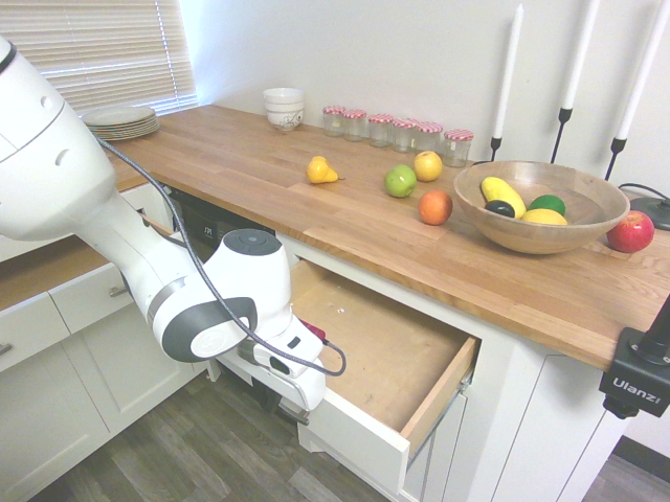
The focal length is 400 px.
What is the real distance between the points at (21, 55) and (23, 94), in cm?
3.6
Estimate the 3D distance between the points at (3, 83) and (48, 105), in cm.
2.9
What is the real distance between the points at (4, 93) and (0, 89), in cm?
0.3
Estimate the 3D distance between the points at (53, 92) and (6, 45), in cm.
3.5
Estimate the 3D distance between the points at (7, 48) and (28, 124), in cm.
5.1
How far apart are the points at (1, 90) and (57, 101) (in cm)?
3.9
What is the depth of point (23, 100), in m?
0.261
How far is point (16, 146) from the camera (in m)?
0.260
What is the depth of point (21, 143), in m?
0.261
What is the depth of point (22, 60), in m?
0.271
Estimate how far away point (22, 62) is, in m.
0.269
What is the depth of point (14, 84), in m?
0.257
